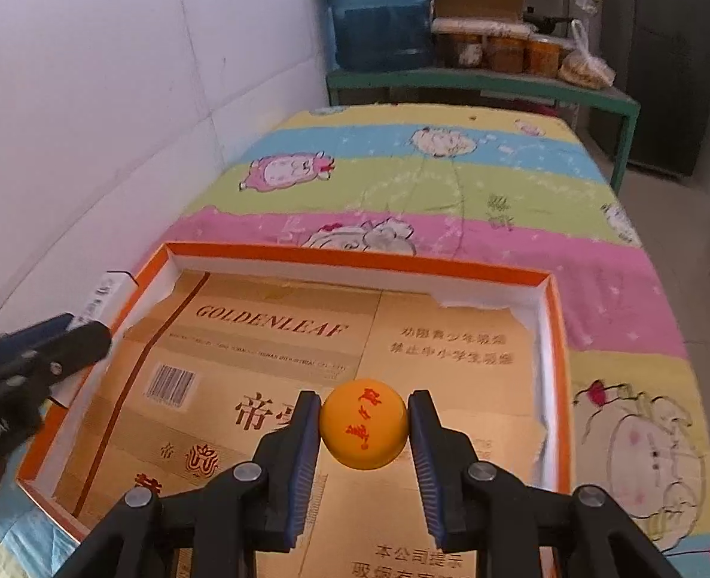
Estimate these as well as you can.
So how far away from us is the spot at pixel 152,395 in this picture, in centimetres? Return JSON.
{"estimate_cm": 20.8}

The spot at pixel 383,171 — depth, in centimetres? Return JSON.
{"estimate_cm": 39.8}

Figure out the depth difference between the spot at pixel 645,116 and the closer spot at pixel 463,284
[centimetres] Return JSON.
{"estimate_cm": 103.2}

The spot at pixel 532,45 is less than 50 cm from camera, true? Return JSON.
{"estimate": false}

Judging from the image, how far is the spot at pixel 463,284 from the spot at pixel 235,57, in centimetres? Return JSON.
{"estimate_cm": 49.5}

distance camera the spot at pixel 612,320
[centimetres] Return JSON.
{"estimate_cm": 21.8}

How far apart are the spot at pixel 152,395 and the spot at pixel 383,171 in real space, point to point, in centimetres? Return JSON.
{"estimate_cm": 32.2}

